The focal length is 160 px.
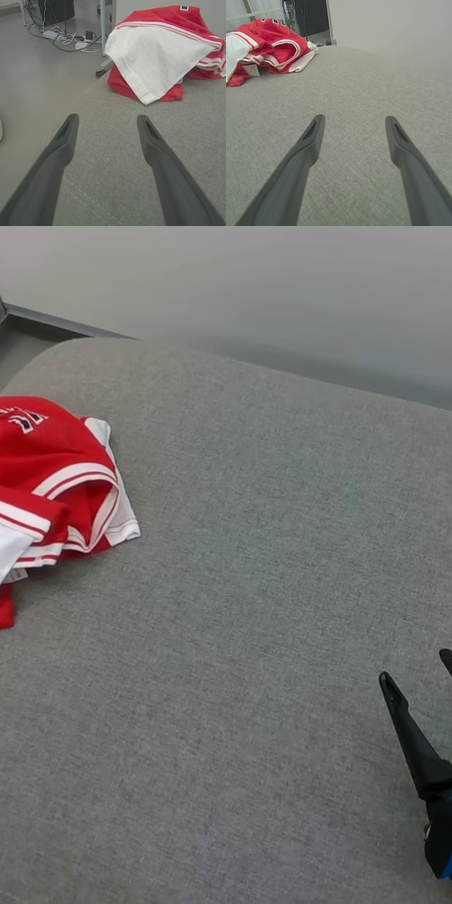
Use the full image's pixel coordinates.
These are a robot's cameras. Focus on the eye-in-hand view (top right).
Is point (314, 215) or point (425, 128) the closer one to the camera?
point (314, 215)

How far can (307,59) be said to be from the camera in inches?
14.78

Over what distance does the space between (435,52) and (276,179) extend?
2.132ft

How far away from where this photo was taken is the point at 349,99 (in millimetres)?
241

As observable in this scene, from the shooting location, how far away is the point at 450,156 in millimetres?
143

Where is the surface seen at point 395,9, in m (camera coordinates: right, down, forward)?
(0.225, -0.411, 0.575)

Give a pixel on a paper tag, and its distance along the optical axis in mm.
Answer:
[250,70], 343 mm

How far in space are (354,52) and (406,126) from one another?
0.974 feet

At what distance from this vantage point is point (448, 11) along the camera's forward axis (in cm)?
43.5

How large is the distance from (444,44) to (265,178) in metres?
0.625

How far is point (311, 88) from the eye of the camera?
27.8 cm

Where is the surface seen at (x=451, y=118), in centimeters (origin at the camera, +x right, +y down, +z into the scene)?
(14.5, 0.7, 18.2)

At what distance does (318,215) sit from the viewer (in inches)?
4.95

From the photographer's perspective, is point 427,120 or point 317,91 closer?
point 427,120

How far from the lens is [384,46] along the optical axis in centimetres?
70.9

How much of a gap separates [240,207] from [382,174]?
0.130 m

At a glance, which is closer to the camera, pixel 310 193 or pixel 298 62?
pixel 310 193

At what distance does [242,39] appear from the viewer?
316 mm
